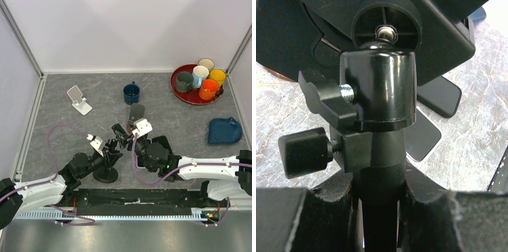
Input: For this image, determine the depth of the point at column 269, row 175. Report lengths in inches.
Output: approx. 7.8 inches
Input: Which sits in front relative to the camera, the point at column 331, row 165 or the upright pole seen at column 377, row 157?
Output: the upright pole seen at column 377, row 157
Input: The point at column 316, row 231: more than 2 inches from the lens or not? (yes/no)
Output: no
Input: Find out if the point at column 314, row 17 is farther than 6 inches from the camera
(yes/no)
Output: no
